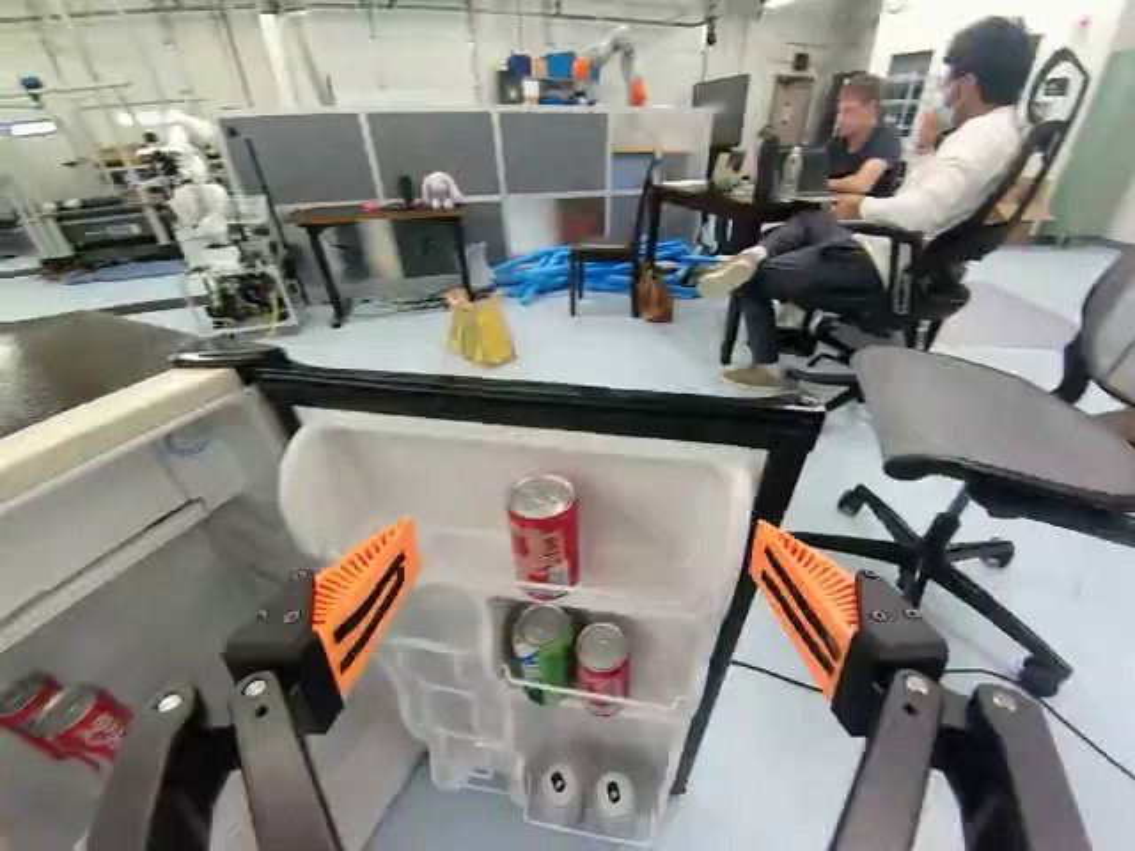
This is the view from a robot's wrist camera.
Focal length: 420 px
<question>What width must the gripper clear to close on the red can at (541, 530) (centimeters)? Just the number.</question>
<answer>5.6</answer>
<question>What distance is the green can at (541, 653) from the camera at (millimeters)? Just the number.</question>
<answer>433</answer>
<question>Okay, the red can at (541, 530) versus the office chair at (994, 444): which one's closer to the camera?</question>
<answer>red can</answer>
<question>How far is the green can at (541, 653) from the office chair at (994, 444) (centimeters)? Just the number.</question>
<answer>81.7</answer>
